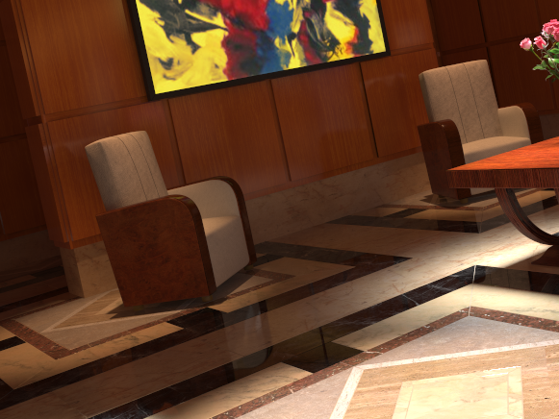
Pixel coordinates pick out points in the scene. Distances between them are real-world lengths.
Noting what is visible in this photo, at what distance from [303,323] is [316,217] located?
250 centimetres

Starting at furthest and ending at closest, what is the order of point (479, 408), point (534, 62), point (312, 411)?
1. point (534, 62)
2. point (312, 411)
3. point (479, 408)

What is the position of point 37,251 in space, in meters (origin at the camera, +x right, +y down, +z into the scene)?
(-2.06, 0.34, 7.58)

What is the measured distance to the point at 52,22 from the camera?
5.34 metres

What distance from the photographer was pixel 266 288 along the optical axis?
4.71 metres

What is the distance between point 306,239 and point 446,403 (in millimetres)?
3238

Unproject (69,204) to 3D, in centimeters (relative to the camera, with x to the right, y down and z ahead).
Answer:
(-129, -4, 544)

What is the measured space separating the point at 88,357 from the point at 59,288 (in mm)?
2026

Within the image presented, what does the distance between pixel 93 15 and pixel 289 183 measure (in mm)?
1793

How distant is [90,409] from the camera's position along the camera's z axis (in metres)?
3.40

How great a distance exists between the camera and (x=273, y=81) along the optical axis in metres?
6.11

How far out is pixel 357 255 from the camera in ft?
16.6

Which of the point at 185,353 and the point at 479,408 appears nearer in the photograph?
the point at 479,408

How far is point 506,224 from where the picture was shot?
4982 mm

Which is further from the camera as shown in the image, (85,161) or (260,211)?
(260,211)

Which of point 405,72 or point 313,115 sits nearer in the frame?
point 313,115

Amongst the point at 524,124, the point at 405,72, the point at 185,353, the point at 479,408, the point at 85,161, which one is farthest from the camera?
the point at 405,72

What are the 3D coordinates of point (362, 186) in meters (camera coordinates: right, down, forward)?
(0.64, -0.17, 6.54)

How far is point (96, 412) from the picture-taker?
3.35 metres

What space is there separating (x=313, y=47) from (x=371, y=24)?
0.57 m

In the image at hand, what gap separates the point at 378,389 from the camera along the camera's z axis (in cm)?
292

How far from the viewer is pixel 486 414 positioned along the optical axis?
2.53 metres

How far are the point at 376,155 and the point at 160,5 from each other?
2046mm
